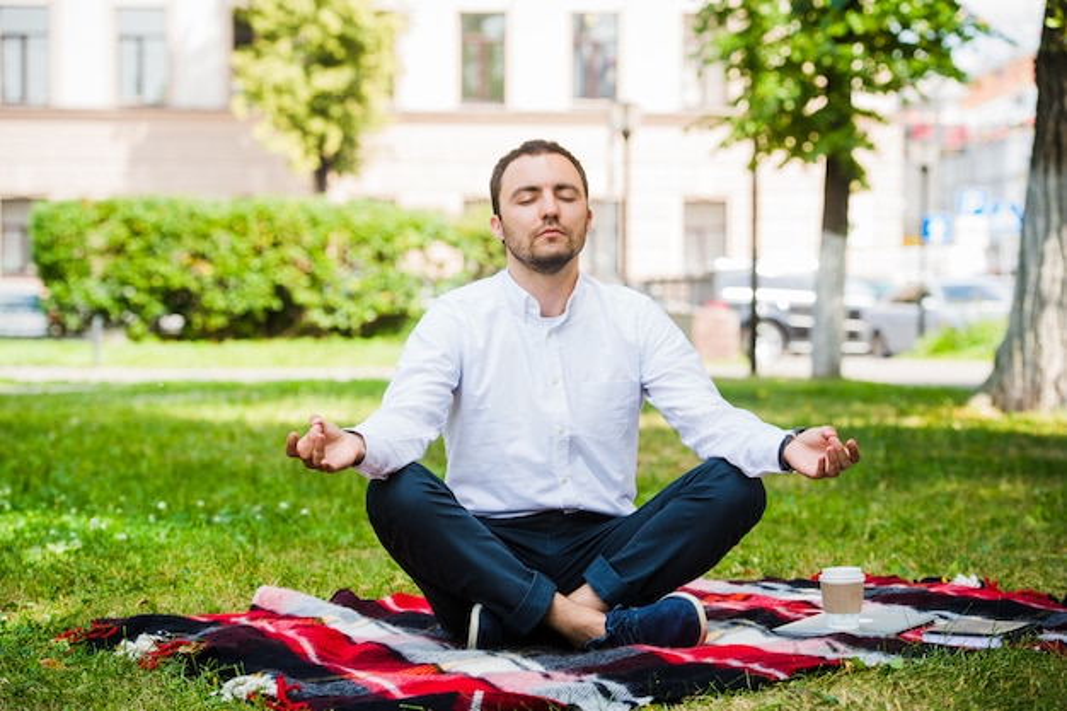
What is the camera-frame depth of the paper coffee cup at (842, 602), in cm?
444.9
